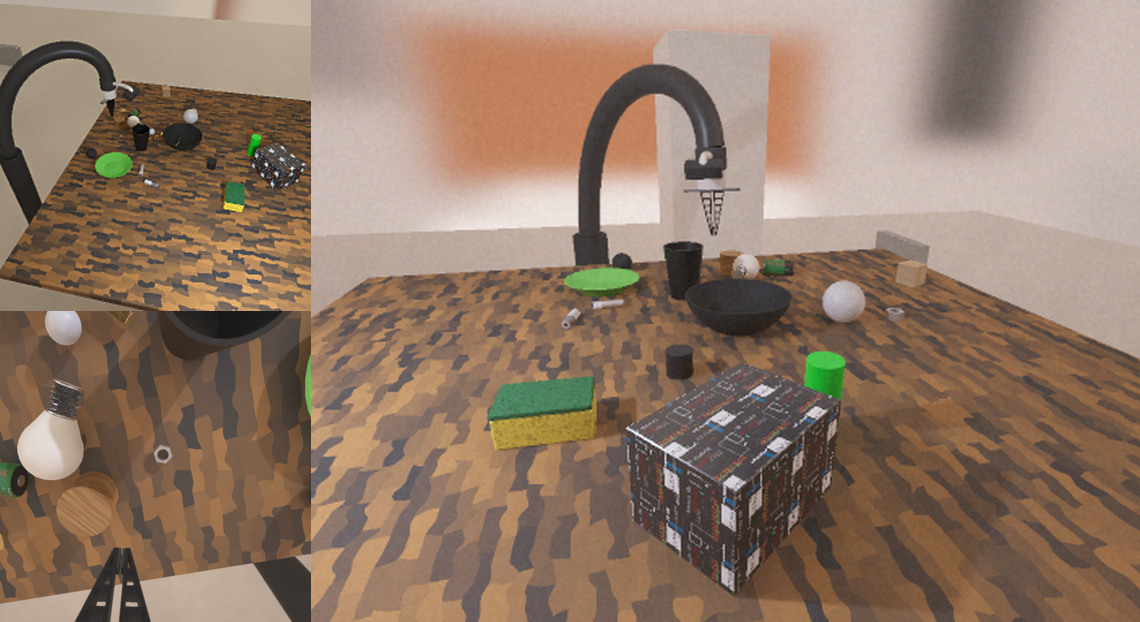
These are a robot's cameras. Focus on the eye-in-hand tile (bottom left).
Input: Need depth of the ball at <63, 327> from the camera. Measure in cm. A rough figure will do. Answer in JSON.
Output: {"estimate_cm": 16}
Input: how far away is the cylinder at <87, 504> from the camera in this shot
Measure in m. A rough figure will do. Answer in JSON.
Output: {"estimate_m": 0.18}
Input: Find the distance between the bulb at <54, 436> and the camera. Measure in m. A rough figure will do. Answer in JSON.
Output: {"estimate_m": 0.16}
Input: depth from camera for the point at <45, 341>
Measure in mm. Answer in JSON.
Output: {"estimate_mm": 181}
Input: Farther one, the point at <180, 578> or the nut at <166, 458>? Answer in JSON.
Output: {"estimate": "point at <180, 578>"}
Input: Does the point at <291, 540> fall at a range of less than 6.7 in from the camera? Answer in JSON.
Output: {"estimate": false}
